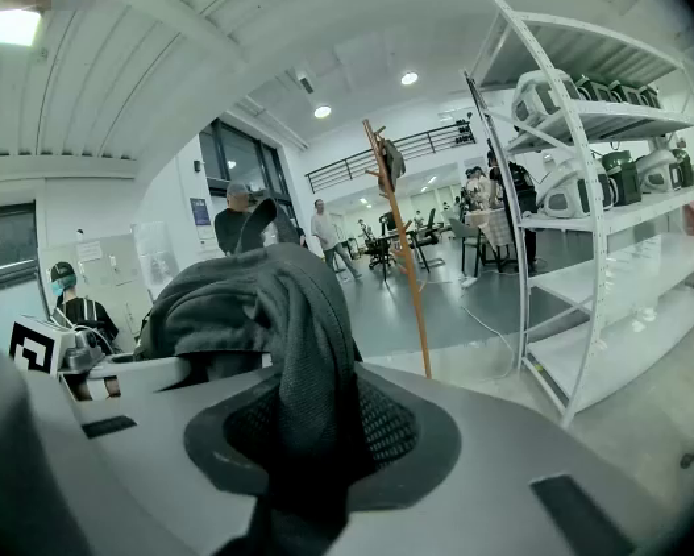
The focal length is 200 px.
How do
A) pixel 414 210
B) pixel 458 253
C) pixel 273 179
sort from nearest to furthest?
pixel 458 253 → pixel 273 179 → pixel 414 210

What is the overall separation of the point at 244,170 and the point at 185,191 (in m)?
2.240

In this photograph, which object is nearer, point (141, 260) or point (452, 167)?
point (141, 260)

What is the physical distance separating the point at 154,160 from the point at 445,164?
277.22 inches

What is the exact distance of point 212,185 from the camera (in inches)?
116.85

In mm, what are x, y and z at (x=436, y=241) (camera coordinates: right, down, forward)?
(1604, -625, 3391)

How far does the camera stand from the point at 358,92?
14.707 feet

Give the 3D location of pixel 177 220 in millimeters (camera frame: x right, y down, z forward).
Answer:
(-2270, -746, 2038)

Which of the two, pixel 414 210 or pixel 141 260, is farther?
pixel 414 210

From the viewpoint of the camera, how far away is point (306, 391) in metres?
0.085

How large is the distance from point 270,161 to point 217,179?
2474 mm

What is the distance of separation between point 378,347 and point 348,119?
7.028m

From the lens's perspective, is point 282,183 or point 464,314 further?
point 282,183

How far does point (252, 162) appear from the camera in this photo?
14.106ft

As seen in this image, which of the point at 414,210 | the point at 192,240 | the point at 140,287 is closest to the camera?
the point at 140,287

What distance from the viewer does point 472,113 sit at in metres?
4.735

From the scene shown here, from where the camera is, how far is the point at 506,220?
188.7 cm

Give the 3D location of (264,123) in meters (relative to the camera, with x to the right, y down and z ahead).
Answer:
(-2.161, -4.179, 4.154)

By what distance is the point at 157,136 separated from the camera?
3.424 feet

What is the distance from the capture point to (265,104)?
12.246ft

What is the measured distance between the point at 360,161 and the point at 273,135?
291.3cm

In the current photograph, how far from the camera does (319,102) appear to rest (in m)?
4.411

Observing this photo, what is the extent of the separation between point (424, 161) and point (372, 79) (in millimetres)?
2933
